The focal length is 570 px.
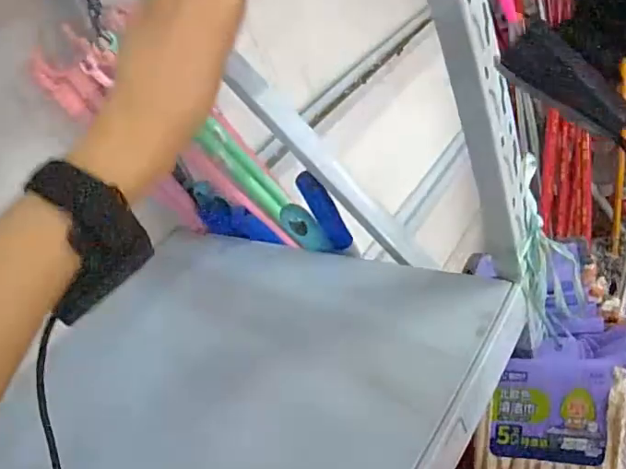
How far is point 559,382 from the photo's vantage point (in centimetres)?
47.7

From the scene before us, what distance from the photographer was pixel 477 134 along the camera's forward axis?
0.409 metres

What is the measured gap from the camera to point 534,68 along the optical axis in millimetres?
241

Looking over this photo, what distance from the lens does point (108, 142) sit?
0.254 metres

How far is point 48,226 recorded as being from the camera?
0.775 feet
